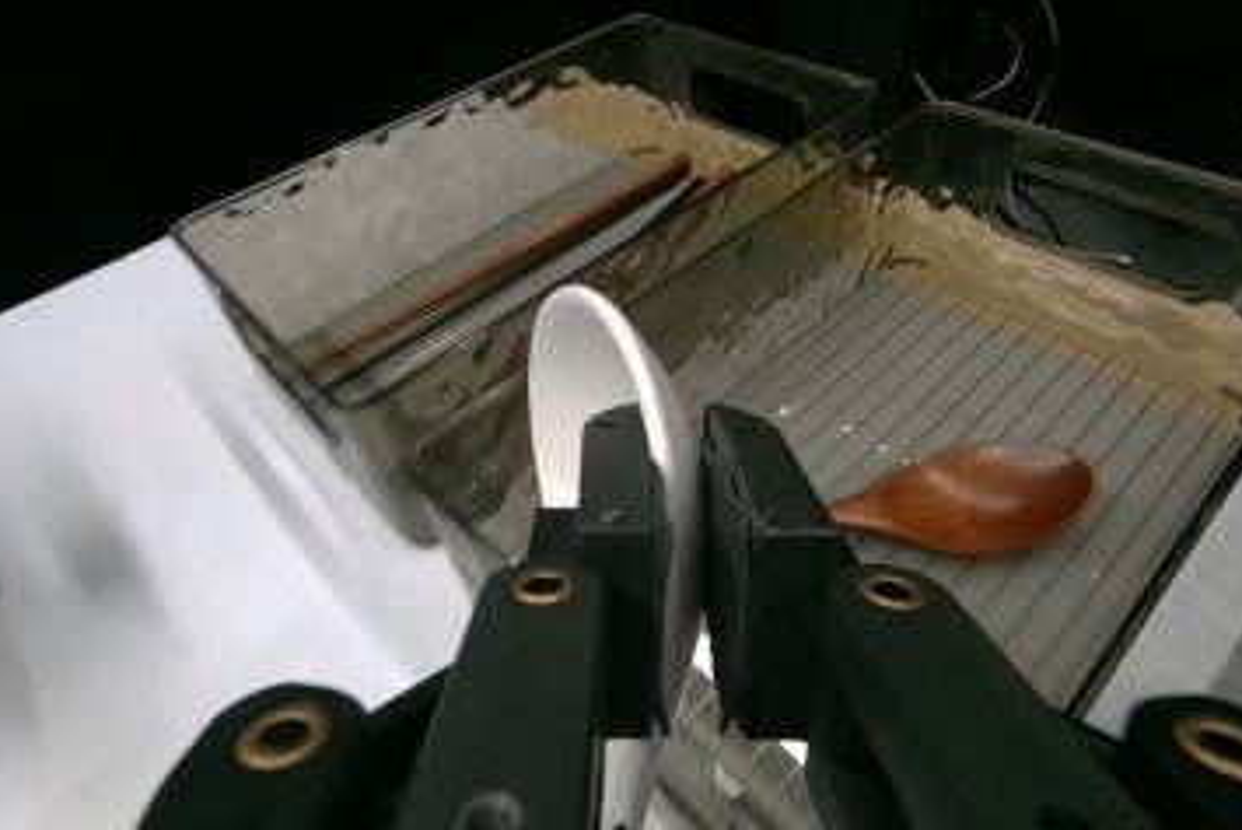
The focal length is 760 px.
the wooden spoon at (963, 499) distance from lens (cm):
23.9
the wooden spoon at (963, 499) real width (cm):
3.6
